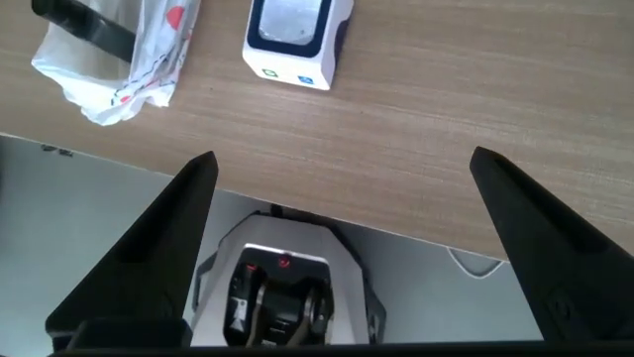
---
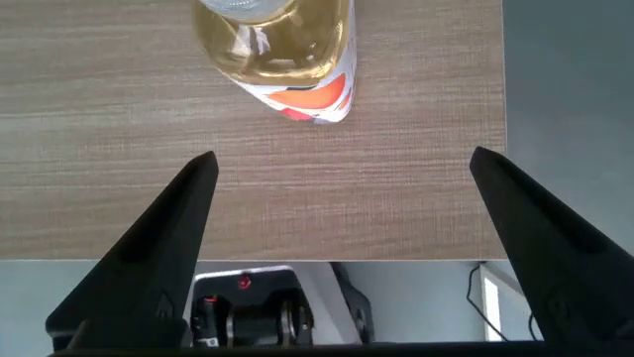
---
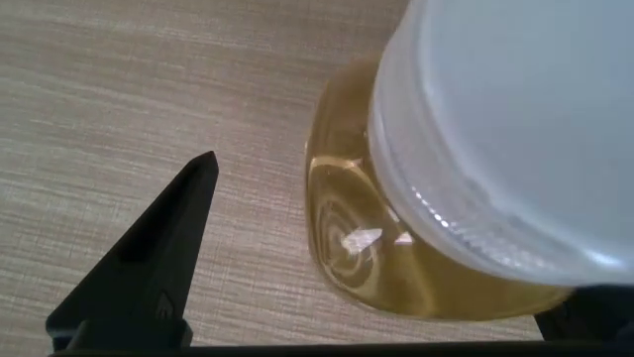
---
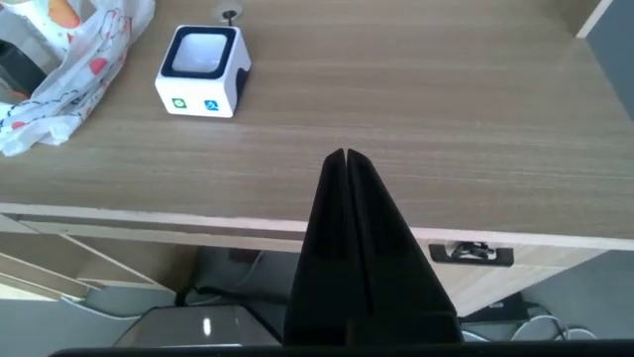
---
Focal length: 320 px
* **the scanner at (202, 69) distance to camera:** 16.4 in
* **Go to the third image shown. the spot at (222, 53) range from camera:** 9.4 in
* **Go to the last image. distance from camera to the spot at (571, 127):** 16.9 in
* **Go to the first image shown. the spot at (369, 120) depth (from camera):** 14.6 in
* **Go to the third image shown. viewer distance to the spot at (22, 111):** 8.9 in
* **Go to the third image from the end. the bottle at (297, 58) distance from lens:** 5.0 in
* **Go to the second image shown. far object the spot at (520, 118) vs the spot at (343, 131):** the spot at (520, 118)
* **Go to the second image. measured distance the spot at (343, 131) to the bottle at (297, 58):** 5.6 in
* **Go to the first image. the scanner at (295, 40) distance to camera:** 13.2 in
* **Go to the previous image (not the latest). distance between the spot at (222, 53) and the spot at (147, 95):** 2.4 in
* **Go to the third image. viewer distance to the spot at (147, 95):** 9.0 in
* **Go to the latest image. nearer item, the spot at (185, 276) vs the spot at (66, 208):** the spot at (66, 208)
